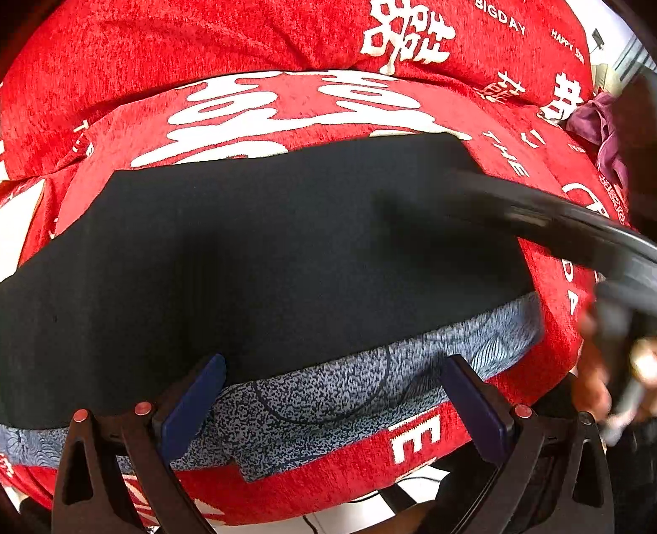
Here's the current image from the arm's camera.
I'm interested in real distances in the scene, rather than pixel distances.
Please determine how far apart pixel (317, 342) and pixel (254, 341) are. 30 millimeters
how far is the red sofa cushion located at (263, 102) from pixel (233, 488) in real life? 373 millimeters
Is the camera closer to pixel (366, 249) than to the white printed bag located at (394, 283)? I'd need a view that shows the white printed bag, and this one doesn't.
